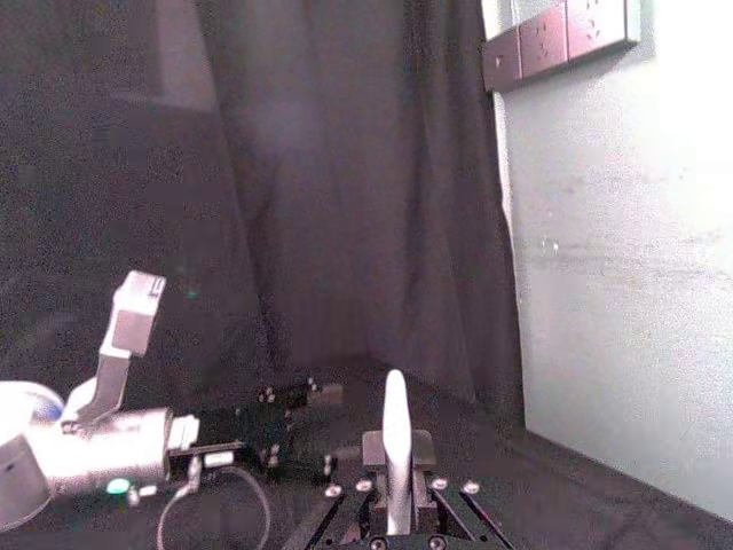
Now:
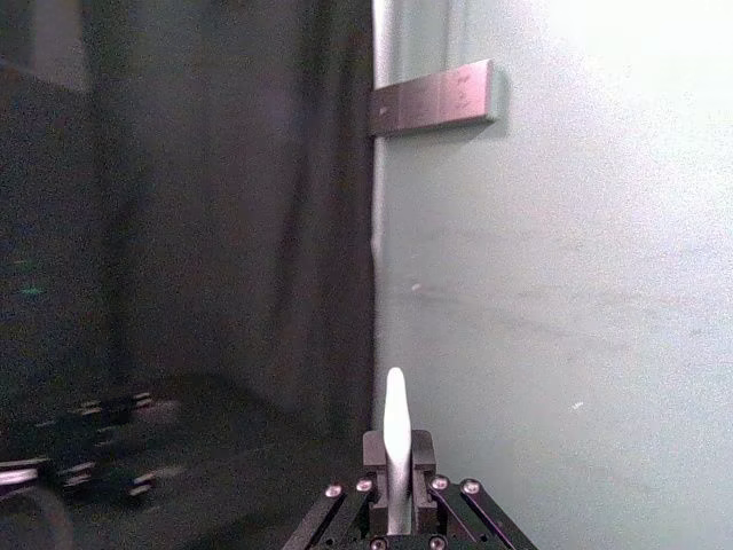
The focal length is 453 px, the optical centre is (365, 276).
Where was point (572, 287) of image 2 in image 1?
out of view
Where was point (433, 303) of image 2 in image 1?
[579, 261]
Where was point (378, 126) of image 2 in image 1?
[496, 79]
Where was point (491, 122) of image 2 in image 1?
[634, 43]
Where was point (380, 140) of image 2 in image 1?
[498, 94]
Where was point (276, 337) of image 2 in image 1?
[415, 313]
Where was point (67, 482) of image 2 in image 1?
[263, 463]
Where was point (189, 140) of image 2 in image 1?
[310, 133]
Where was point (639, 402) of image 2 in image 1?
out of view
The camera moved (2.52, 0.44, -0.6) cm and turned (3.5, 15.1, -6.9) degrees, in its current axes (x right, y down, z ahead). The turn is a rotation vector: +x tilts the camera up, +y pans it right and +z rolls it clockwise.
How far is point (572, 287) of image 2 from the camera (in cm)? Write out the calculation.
In image 1: out of view, so can't triangulate
Estimated depth ≈ 66.7 cm
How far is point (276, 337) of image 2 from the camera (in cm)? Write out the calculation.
In image 1: (415, 313)
Lens distortion: small
With the camera's turn undone = (415, 313) rotated by (-3.5, -15.1, 6.9) degrees = (288, 340)
Parallax in x = 288 - 276 = 12 px
Pixels from centre = 288 - 365 = -77 px
Depth = (focal length * move right - pixels from centre * move ahead) / parallax = (453 * 2.52 - (-77) * (-0.6)) / 12 = (1141.56 - 46.2) / 12 = 1095.36 / 12 = 91.3 cm
